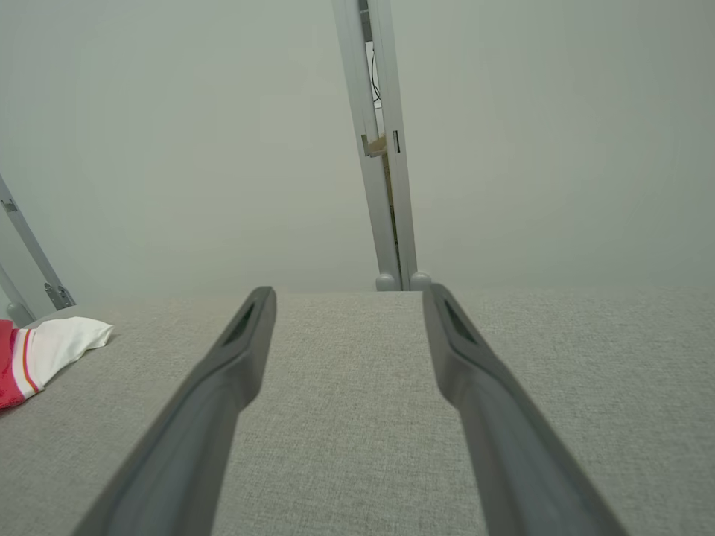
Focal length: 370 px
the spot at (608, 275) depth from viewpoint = 621 millimetres
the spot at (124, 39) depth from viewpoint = 631 millimetres
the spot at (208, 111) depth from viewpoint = 660 millimetres
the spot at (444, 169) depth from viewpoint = 609 millimetres
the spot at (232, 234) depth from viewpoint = 776 millimetres
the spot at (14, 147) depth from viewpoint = 819 millimetres
